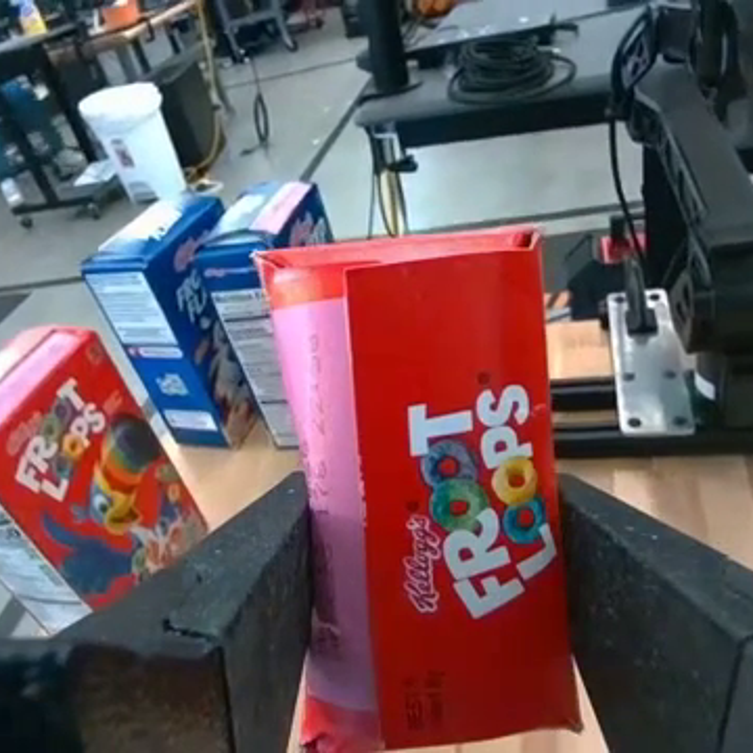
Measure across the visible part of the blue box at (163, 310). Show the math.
Actual size: about 12.7 cm
Edges: (147, 210), (184, 441)
Apparent size = sqrt((184 - 147)^2 + (441 - 210)^2) = 234 px
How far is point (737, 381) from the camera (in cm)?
44.8
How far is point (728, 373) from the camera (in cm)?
44.7
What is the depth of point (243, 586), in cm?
6.8
